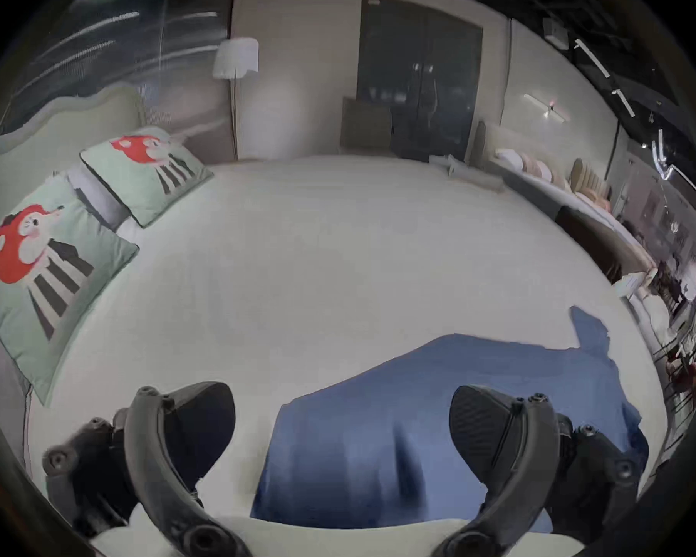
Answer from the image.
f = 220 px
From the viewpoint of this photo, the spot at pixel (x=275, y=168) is 76.1 centimeters away.
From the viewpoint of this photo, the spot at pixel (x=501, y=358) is 21.7 centimeters away.
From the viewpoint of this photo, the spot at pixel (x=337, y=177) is 67.4 centimeters away.
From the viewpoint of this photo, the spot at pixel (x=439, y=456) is 13.3 centimeters away.
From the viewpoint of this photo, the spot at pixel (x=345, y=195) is 55.2 centimeters away.
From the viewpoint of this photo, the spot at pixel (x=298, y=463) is 13.8 centimeters away.
